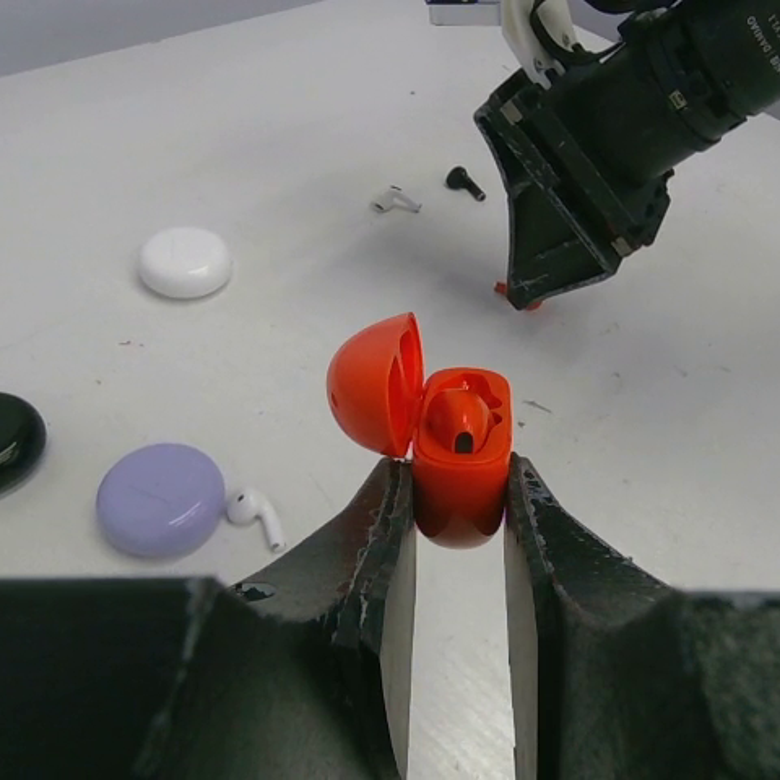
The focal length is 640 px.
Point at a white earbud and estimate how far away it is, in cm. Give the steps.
Location: (246, 507)
Edge pixels: (231, 499), (281, 532)
Size in the image = sqrt((281 - 231)^2 + (532 - 499)^2) = 60 px
Physical size ≈ 2.6 cm
Distance from the camera = focal length * physical size / size in the image = 640 * 2.6 / 60 = 27.7 cm
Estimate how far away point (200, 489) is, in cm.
26.3
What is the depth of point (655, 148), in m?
0.27
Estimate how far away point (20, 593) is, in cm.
3.4
